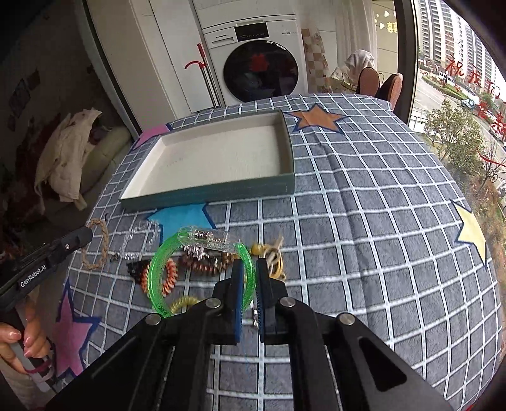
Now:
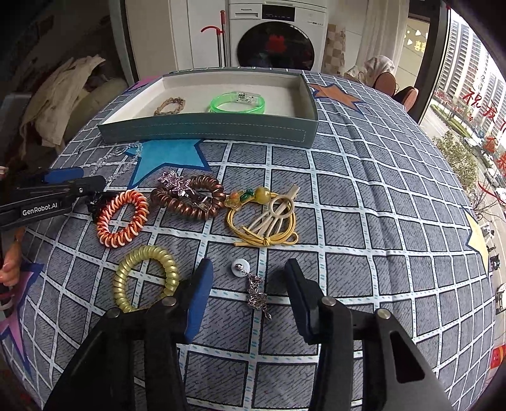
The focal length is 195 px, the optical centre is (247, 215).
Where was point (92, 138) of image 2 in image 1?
[114, 205]
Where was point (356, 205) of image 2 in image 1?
[333, 240]
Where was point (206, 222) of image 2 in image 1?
[220, 274]
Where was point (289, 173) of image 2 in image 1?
[276, 223]
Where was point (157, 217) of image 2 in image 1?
[186, 275]
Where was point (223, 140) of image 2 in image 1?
[223, 201]
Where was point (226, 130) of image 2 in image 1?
[225, 195]
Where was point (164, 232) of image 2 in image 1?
[193, 285]
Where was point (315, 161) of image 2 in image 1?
[298, 206]
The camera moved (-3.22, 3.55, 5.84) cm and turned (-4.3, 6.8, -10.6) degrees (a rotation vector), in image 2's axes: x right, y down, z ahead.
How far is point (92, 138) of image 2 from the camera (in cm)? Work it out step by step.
Same point in image 1: (114, 205)
Lens distortion: too large to triangulate
Depth ≈ 24.6 cm
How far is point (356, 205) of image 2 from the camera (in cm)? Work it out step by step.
Same point in image 1: (333, 240)
Lens distortion: too large to triangulate
Depth ≈ 15.6 cm
